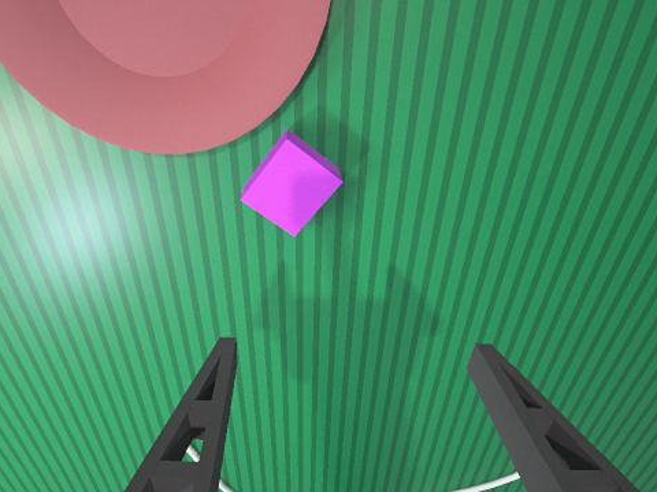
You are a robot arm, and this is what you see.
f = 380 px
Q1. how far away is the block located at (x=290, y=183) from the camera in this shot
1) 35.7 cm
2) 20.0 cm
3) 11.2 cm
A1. 2

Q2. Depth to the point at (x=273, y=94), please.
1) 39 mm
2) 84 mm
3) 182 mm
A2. 3

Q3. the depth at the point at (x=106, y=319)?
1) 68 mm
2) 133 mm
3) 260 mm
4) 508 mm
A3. 3

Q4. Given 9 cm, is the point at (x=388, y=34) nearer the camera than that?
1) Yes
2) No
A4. 2

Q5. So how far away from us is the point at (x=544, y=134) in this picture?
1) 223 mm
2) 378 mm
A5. 1

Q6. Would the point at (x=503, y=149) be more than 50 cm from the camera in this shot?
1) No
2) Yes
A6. 1

